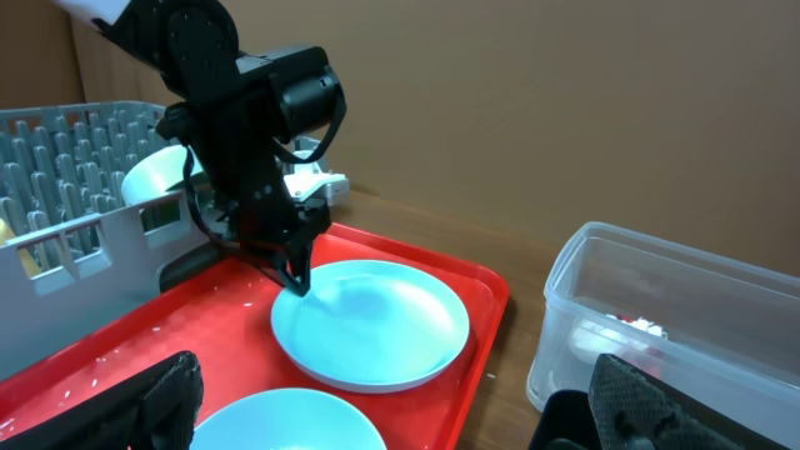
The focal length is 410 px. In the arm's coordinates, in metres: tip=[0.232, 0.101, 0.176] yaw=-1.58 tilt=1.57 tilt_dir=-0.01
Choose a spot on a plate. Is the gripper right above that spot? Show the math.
Plate: pixel (373, 333)
Going straight down, the gripper lands: below the image
Gap right in the image ~ -0.004 m
Gap up in the image ~ 0.233 m
Image right, in the arm's axes = (cos(yaw), sin(yaw)) = (cos(-1.58), sin(-1.58)) = (-0.009, -1.000)
Image up, in the arm's axes = (-sin(yaw), cos(yaw)) = (1.000, -0.009)
Move = gap right * image right + gap up * image up = -0.004 * (-0.009, -1.000) + 0.233 * (1.000, -0.009) = (0.233, 0.002) m
New position = tip + move = (0.232, 0.101) + (0.233, 0.002) = (0.465, 0.103) m
Distance to move = sqrt(0.233**2 + 0.002**2) = 0.233 m
Lined up (within 0.02 m)? 0.233 >= 0.02, so no
